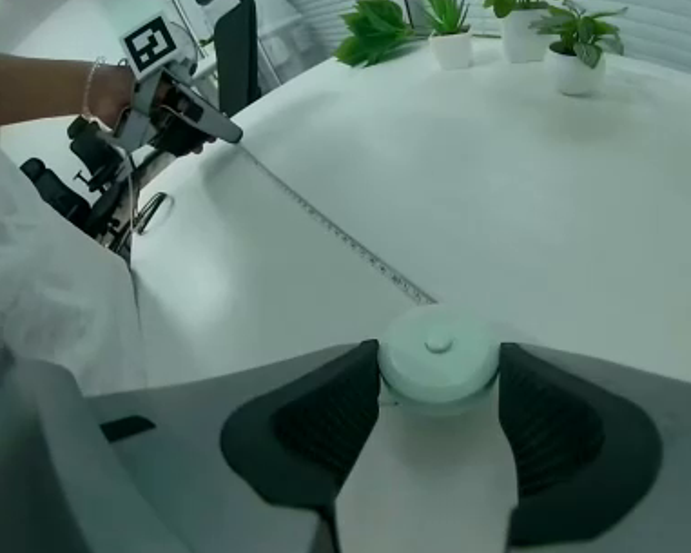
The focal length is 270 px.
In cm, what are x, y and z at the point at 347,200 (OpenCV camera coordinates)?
(0.0, -5.8, 21.0)

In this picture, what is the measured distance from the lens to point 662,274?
79mm

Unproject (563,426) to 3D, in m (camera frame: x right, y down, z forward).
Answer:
(0.050, 0.042, 0.053)

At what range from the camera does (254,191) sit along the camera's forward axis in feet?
0.928

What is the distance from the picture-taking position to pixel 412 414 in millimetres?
118

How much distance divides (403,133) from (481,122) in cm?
7.4

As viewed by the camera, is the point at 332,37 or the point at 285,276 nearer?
the point at 285,276

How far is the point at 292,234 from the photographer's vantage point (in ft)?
0.713

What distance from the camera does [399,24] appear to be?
1.109 ft

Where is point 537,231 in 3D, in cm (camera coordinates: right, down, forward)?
(10.5, -2.1, 12.6)

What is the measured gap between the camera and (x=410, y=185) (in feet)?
0.619

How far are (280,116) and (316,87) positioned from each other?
0.089m

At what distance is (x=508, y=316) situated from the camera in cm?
11.6

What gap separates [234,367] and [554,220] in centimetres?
21.3

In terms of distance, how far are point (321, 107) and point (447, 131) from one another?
21.4cm

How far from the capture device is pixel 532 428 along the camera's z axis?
0.225 feet

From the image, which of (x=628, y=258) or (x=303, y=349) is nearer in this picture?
(x=628, y=258)

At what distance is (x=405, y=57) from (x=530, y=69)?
0.734ft

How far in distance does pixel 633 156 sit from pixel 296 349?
25.6 centimetres

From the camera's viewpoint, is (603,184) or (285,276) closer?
(603,184)

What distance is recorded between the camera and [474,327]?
0.329 ft
